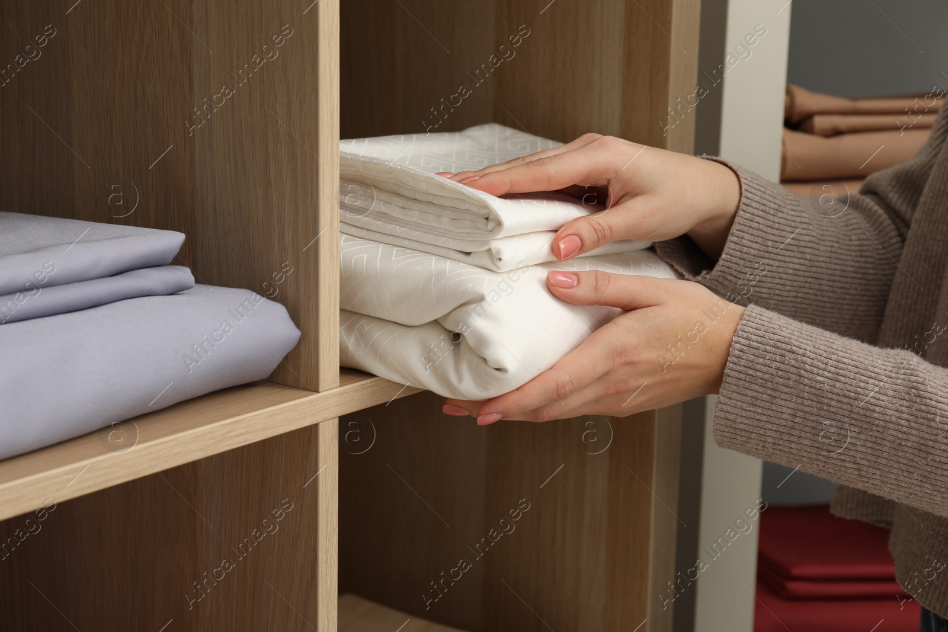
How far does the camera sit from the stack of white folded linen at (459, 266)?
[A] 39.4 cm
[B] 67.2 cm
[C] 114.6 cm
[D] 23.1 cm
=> B
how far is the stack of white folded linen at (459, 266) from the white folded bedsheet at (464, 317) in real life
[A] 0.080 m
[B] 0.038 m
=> B
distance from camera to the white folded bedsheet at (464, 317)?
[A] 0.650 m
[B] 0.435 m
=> A
